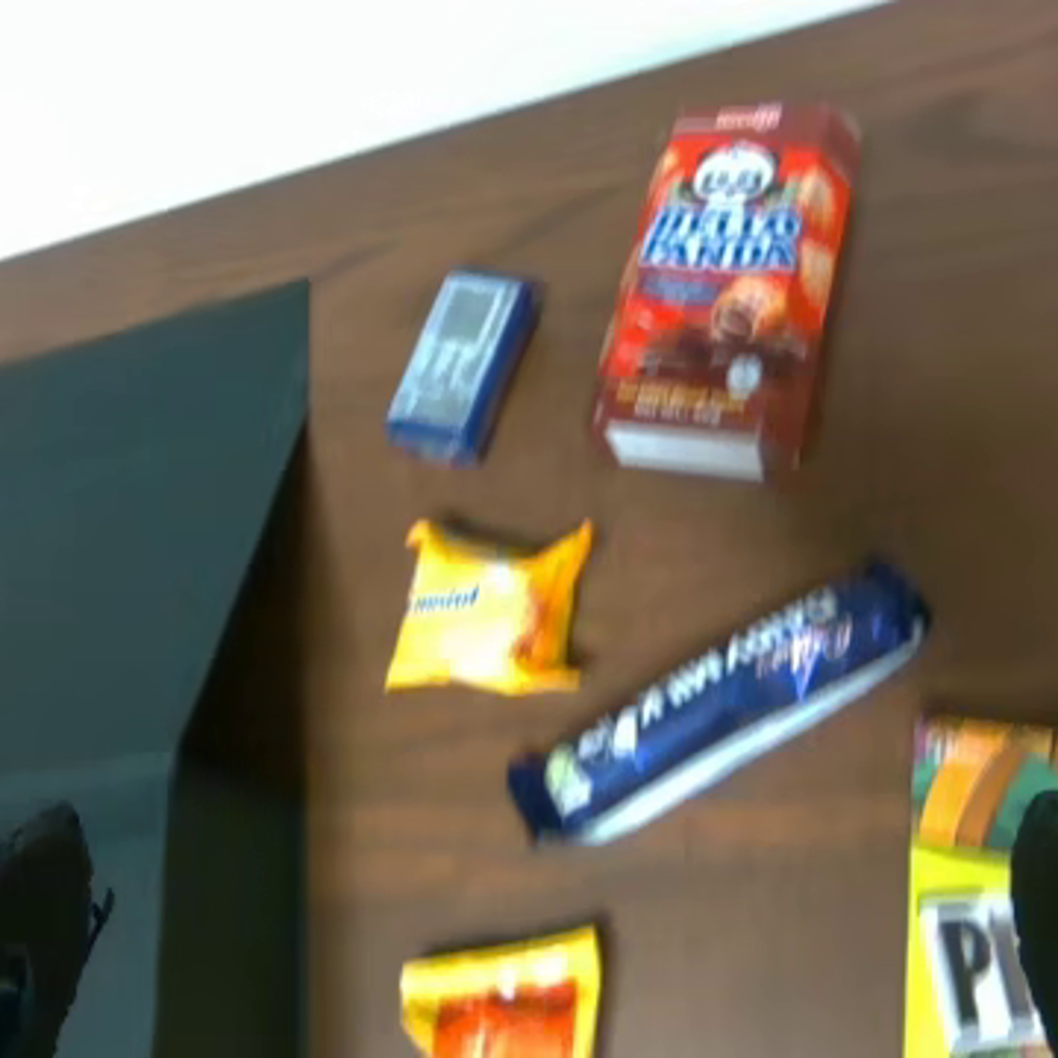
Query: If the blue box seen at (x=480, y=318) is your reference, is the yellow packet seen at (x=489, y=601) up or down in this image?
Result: down
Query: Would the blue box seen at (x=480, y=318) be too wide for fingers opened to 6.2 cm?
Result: no
